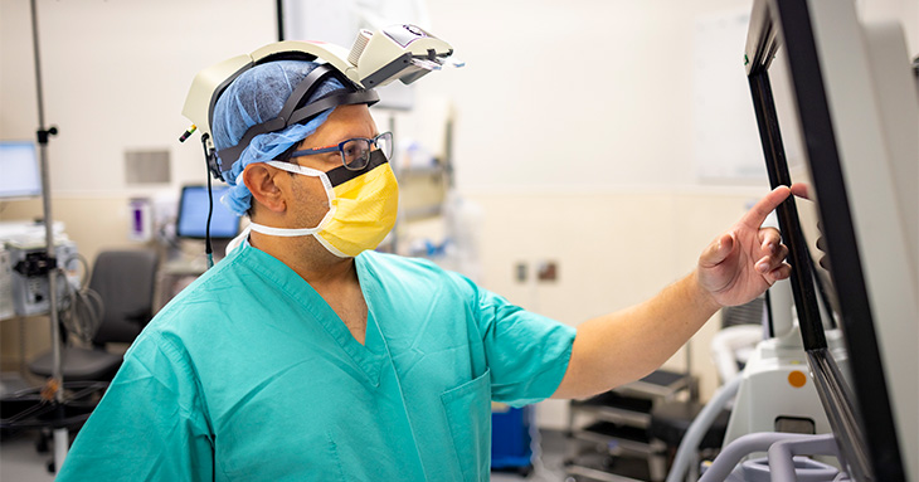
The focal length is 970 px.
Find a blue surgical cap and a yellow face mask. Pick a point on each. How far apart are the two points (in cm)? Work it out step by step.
Blue surgical cap: at (258, 110), depth: about 122.1 cm
Yellow face mask: at (349, 207), depth: about 123.7 cm
Gap across the image: about 16.5 cm
Depth gap = 123.7 - 122.1 = 1.6 cm
Total distance = sqrt(gap across the image^2 + depth gap^2) = sqrt(16.5^2 + 1.6^2) = 16.6 cm
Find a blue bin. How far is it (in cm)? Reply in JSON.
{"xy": [511, 438], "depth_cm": 308.9}
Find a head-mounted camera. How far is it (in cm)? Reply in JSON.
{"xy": [335, 61], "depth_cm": 122.1}
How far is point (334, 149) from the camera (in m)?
1.23
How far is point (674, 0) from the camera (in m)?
3.35
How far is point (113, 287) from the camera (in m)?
3.24
